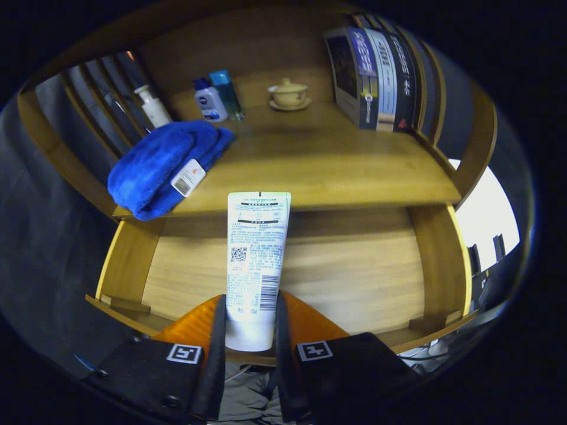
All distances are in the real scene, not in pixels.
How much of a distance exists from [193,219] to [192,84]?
414 millimetres

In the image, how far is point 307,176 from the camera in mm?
249

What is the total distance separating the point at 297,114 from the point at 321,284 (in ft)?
1.277

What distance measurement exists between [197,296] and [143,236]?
174 mm

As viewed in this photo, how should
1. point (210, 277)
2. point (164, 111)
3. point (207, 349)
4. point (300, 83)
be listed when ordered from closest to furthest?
point (207, 349) → point (210, 277) → point (164, 111) → point (300, 83)

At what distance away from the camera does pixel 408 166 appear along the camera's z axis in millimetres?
241

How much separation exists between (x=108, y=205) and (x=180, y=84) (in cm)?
40.4

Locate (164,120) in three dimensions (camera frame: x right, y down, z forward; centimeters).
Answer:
(-26.7, -25.9, 34.3)

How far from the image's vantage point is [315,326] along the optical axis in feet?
0.284

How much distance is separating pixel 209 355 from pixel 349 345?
0.061m

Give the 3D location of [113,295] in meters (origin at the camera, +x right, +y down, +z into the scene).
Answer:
(-0.286, 0.165, 0.204)

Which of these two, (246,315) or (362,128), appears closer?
(246,315)

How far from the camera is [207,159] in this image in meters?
0.255

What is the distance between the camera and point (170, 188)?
0.222 metres

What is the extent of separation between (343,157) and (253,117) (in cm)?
25.9

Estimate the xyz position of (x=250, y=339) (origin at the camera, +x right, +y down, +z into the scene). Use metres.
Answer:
(-0.019, 0.102, 0.106)

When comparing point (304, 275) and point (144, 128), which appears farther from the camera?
point (144, 128)

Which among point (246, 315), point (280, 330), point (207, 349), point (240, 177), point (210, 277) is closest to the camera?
point (207, 349)

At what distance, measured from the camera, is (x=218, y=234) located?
339 mm

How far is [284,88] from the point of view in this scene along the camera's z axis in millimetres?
330

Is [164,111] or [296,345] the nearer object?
[296,345]

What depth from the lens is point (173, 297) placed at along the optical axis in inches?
10.84

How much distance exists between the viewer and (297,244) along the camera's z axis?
0.313m
